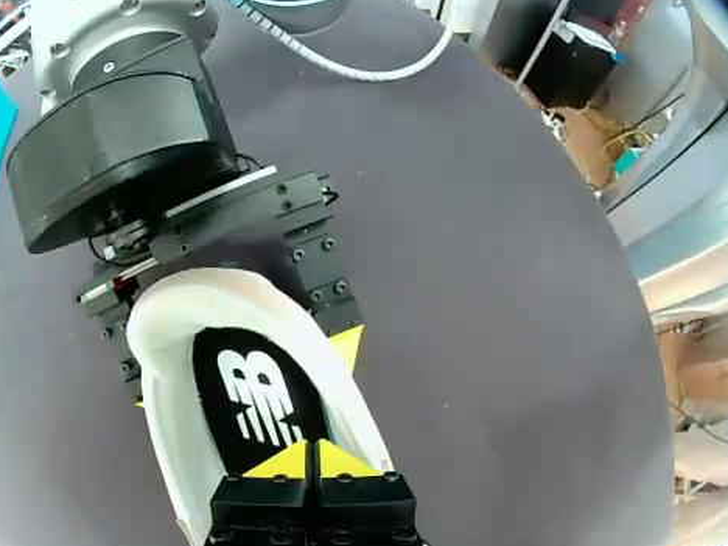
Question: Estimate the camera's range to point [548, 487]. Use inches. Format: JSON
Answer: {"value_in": 7.1}

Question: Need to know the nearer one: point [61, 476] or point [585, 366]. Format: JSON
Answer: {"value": "point [61, 476]"}

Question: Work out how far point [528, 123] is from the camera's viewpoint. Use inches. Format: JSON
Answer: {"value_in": 12.1}

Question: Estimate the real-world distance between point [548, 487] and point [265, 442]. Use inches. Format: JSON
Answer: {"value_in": 8.3}

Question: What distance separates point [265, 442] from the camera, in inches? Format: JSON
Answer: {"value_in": 5.4}

